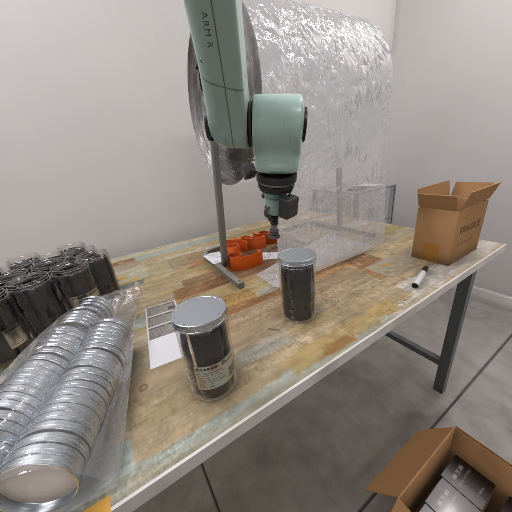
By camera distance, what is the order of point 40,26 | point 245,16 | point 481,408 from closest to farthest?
1. point 245,16
2. point 40,26
3. point 481,408

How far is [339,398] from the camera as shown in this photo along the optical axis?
1.216 m

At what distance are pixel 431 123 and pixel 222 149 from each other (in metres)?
1.774

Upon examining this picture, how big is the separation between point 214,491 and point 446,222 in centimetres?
124.3

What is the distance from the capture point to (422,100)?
5.837 ft

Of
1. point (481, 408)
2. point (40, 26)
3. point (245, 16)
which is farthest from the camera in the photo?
point (481, 408)

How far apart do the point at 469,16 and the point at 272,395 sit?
2327 mm

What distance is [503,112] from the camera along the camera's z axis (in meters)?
1.459

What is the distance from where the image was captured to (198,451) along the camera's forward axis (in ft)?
1.161

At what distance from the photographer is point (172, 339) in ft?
1.926

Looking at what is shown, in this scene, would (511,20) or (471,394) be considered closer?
(471,394)

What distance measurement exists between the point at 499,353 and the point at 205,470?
163.3 cm

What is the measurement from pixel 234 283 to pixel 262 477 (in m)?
0.785

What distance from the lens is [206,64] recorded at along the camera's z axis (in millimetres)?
284

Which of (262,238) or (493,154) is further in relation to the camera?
(493,154)

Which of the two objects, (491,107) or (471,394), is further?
(491,107)

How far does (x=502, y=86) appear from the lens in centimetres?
143.4

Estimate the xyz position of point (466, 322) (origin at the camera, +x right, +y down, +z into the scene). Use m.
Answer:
(1.384, 0.437, 1.620)

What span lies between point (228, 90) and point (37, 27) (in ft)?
3.784

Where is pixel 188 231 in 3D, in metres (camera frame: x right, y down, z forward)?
(-0.385, -0.140, 1.405)

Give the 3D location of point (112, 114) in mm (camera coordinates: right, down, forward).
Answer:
(-631, -622, 1083)

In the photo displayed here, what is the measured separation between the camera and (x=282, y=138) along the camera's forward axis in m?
0.355

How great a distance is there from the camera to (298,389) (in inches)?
17.43
